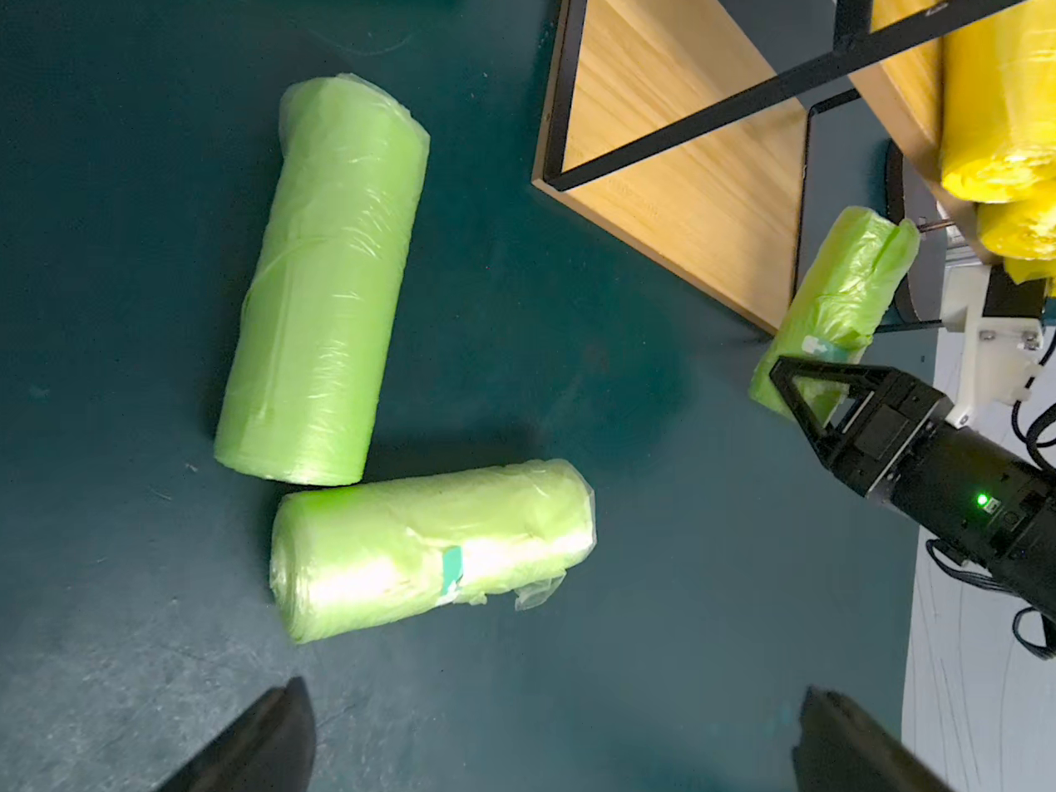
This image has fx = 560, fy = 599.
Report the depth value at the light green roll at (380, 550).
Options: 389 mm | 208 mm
208 mm
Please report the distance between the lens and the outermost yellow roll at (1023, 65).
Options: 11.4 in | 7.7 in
7.7 in
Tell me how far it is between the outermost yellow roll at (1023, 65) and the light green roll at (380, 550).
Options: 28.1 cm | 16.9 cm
28.1 cm
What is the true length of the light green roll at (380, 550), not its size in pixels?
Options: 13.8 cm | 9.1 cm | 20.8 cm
13.8 cm
